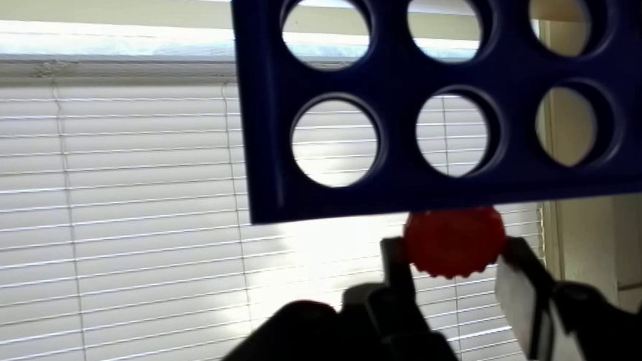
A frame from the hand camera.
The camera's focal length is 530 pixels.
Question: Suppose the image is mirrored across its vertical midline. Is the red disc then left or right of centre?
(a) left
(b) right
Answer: (a)

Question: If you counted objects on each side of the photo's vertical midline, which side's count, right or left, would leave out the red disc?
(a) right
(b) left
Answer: (b)

